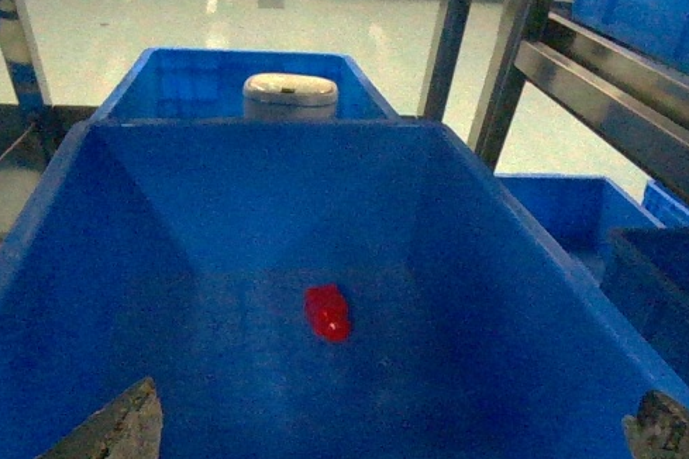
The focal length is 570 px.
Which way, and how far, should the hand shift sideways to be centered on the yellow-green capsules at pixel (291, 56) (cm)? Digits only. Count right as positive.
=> Yellow-green capsules not visible.
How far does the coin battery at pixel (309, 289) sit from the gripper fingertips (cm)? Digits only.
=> Not in the image.
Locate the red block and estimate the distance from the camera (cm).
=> (329, 314), 53.8 centimetres
